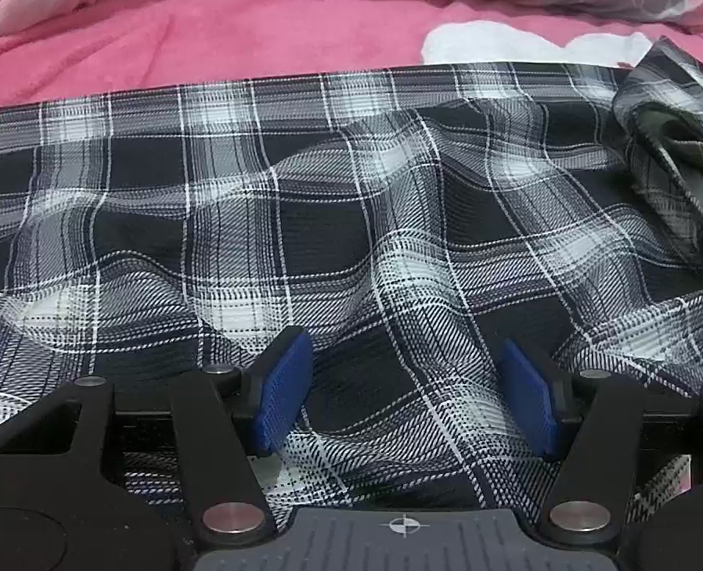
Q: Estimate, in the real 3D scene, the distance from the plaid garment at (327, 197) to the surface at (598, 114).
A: approximately 0.143 meters
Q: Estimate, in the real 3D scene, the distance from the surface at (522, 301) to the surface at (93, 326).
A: approximately 0.120 meters
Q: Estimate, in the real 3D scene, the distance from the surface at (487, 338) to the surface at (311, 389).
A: approximately 0.049 meters
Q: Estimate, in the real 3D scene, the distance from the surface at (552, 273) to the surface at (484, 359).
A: approximately 0.044 meters
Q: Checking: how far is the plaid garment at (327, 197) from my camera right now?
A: approximately 0.193 meters
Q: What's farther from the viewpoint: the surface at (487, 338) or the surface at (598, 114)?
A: the surface at (598, 114)
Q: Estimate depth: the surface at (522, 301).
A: approximately 0.165 meters
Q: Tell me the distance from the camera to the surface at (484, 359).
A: approximately 0.147 meters
